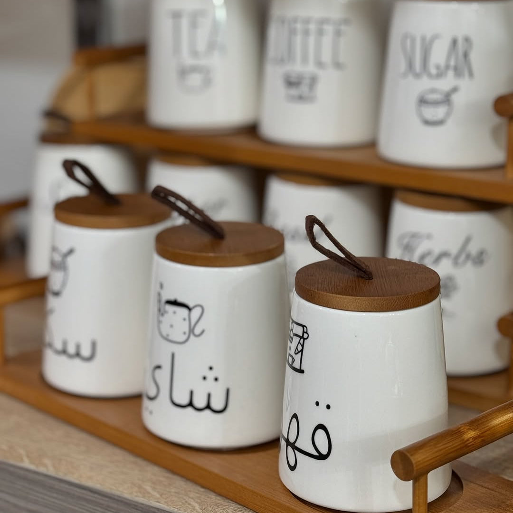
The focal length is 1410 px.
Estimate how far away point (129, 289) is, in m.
0.919
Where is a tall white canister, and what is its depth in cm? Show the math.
Location: (100, 289)
Opposite edges: (88, 168), (91, 396)
Size in pixels = sqrt((91 - 88)^2 + (396 - 168)^2) = 228 px
True size ≈ 14.9 cm
Distance from the camera = focal length * true size / size in pixels = 1410 * 14.9 / 228 = 92.1 cm
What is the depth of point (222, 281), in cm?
82.7
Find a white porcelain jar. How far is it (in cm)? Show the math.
Location: (216, 336)
Opposite edges: (210, 448), (224, 222)
Size in pixels = sqrt((224 - 210)^2 + (448 - 222)^2) = 226 px
True size ≈ 13.5 cm
Distance from the camera = focal length * true size / size in pixels = 1410 * 13.5 / 226 = 84.2 cm
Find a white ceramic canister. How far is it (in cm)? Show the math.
Location: (361, 383)
Opposite edges: (346, 510), (377, 260)
Size in pixels = sqrt((377 - 346)^2 + (510 - 260)^2) = 252 px
True size ≈ 13.6 cm
Distance from the camera = focal length * true size / size in pixels = 1410 * 13.6 / 252 = 76.1 cm
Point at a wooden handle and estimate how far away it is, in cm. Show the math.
Location: (106, 55)
Opposite edges: (72, 59), (146, 50)
Size in pixels = sqrt((146 - 72)^2 + (59 - 50)^2) = 75 px
True size ≈ 6.1 cm
Distance from the camera = focal length * true size / size in pixels = 1410 * 6.1 / 75 = 114.7 cm
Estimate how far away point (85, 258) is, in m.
0.909
